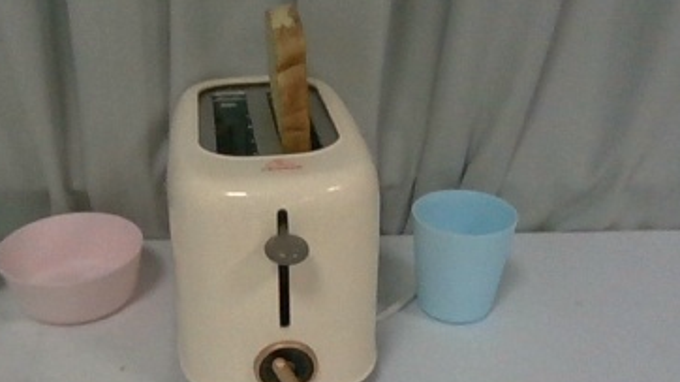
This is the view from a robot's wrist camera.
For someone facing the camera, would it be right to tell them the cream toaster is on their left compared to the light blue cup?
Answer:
no
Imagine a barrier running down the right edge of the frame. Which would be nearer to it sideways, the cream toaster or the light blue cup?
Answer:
the light blue cup
